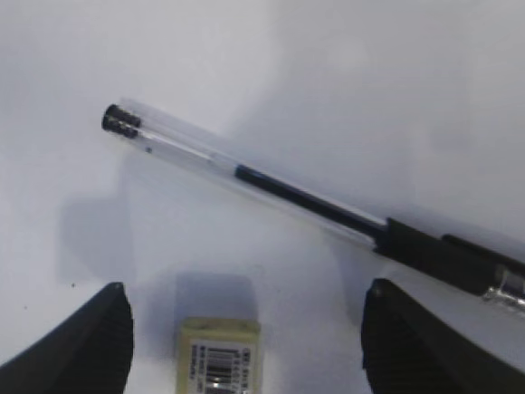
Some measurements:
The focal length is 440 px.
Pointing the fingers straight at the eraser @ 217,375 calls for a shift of 0.007 meters to the left and 0.018 meters down.
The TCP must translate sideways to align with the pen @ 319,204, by 0.021 meters to the right.
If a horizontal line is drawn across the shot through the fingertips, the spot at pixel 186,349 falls below it.
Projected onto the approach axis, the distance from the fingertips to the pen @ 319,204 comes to 0.012 meters.
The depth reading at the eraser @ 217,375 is 0.118 meters.
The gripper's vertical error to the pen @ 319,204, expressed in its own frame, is 0.021 meters up.
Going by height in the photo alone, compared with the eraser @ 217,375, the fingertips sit higher.
